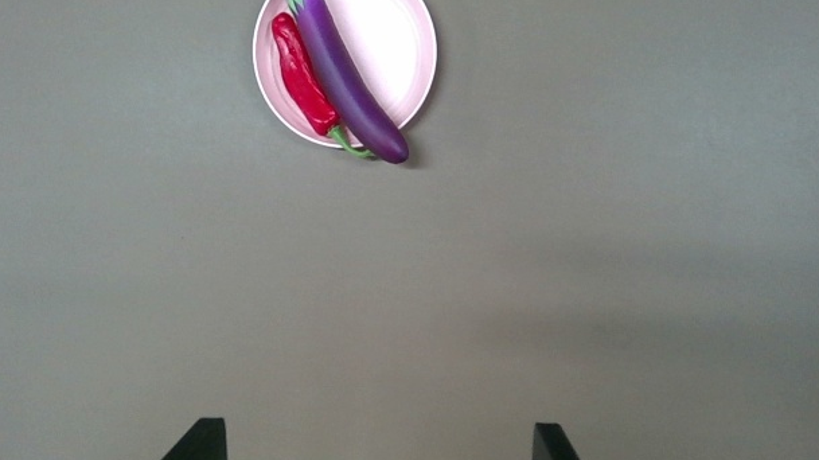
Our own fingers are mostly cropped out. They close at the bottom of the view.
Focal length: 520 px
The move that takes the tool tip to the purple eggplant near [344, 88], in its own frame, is 59 mm to the left, 199 mm up and 381 mm forward.
